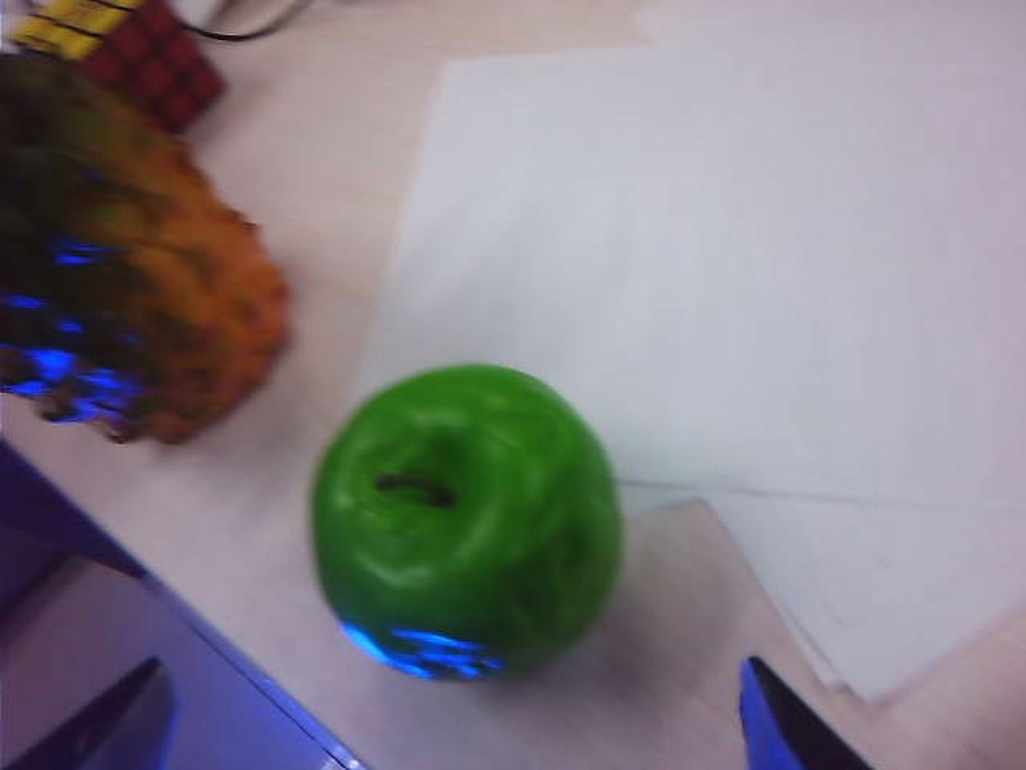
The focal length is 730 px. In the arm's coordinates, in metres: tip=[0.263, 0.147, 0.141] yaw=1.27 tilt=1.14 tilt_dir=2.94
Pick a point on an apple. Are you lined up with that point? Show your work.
Apple: at (465, 515)
Where the gripper would land if it went straight down: (586, 768)
Gap right in the picture ~ -0.016 m
Gap up in the picture ~ 0.044 m
Picture right, in the arm's axes = (cos(yaw), sin(yaw)) = (cos(1.27), sin(1.27)) = (0.296, 0.955)
Picture up, in the arm's axes = (-sin(yaw), cos(yaw)) = (-0.955, 0.296)
Move = gap right * picture right + gap up * picture up = -0.016 * (0.296, 0.955) + 0.044 * (-0.955, 0.296) = (-0.047, -0.002) m
New position = tip + move = (0.263, 0.147) + (-0.047, -0.002) = (0.216, 0.145) m
Length of the move = sqrt((-0.047)**2 + (-0.002)**2) = 0.047 m
Lined up (within 0.02 m)? 0.047 >= 0.02, so no
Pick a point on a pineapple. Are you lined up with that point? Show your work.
Pineapple: at (145, 307)
Where the gripper would land if it went straight down: (586, 768)
Gap right in the picture ~ -0.117 m
Gap up in the picture ~ 0.113 m
Picture right, in the arm's axes = (cos(yaw), sin(yaw)) = (cos(1.27), sin(1.27)) = (0.296, 0.955)
Picture up, in the arm's axes = (-sin(yaw), cos(yaw)) = (-0.955, 0.296)
Move = gap right * picture right + gap up * picture up = -0.117 * (0.296, 0.955) + 0.113 * (-0.955, 0.296) = (-0.143, -0.078) m
New position = tip + move = (0.263, 0.147) + (-0.143, -0.078) = (0.120, 0.069) m
Length of the move = sqrt((-0.143)**2 + (-0.078)**2) = 0.163 m
Lined up (within 0.02 m)? 0.163 >= 0.02, so no
